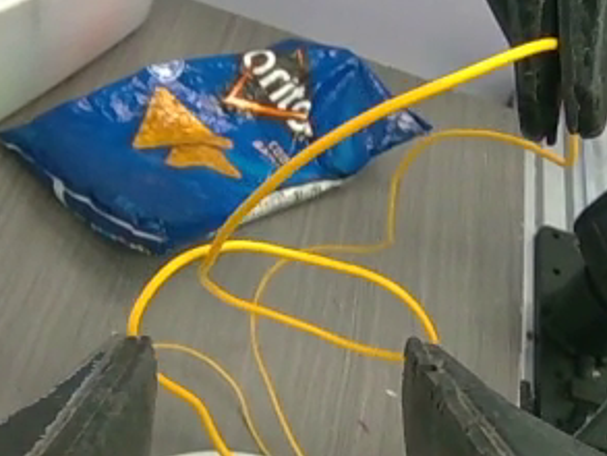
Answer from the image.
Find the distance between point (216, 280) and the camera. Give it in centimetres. 58.3 centimetres, roughly.
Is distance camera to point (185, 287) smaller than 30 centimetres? no
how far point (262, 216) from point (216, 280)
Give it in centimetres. I get 7.3 centimetres.
